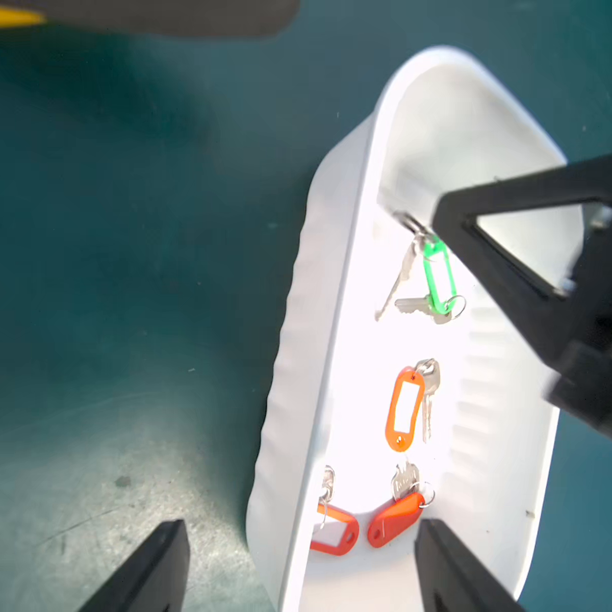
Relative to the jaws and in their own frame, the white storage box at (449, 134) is 6 cm right, 9 cm up and 10 cm forward.
